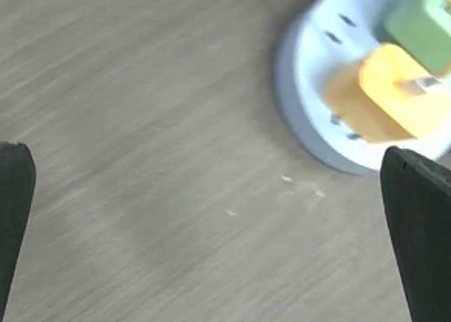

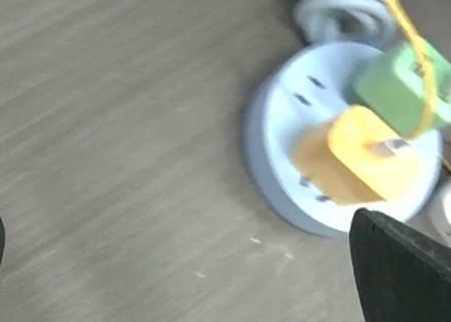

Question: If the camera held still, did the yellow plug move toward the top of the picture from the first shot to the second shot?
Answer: no

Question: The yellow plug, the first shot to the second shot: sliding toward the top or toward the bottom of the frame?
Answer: toward the bottom

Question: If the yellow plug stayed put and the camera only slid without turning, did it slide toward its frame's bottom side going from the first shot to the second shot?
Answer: no

